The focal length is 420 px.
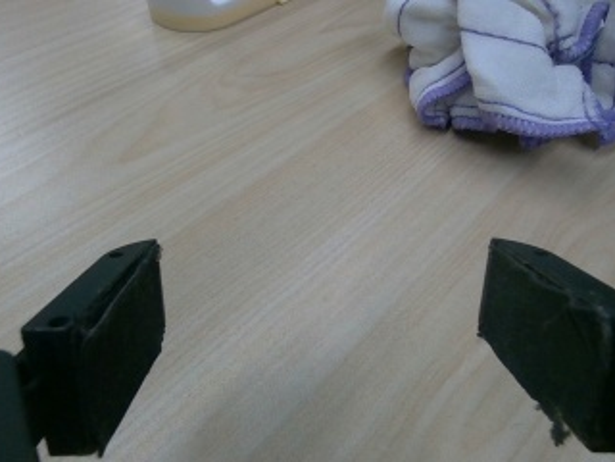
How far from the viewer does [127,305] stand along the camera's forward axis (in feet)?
0.250

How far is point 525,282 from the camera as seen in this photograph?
3.18 inches

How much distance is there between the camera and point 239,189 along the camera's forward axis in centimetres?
18.3

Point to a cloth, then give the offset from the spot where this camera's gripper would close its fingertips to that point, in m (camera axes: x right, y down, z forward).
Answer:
(506,64), offset (0.081, -0.080, 0.069)

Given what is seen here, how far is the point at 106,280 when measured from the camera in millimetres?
75

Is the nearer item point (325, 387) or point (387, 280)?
point (325, 387)

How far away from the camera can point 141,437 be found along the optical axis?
121mm

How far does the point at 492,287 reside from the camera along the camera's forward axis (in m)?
0.091

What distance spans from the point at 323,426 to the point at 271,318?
0.039m

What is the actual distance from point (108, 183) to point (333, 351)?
4.80 inches

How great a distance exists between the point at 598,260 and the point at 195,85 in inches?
8.24

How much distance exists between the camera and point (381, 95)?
231 mm

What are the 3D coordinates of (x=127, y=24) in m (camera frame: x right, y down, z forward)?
(-0.118, -0.136, 0.267)

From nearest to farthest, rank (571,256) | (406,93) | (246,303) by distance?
1. (246,303)
2. (571,256)
3. (406,93)

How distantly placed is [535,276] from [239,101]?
0.595 feet

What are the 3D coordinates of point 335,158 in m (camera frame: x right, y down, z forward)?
(0.013, -0.034, 0.198)

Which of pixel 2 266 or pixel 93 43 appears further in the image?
pixel 93 43

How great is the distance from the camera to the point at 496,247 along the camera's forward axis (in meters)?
0.090
